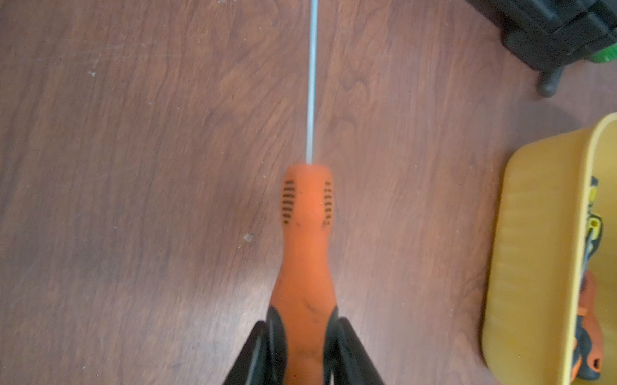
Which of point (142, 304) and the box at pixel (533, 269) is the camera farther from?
The box at pixel (533, 269), it's more distant.

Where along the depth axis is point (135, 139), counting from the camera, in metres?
0.136 m or so.

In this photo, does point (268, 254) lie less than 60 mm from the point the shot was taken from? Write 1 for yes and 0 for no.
0

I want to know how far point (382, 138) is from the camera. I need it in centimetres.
About 19.3 cm from the camera.

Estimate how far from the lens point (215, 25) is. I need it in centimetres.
15.2 cm from the camera.

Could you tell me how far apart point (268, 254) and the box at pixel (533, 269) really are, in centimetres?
21.1 cm or so.

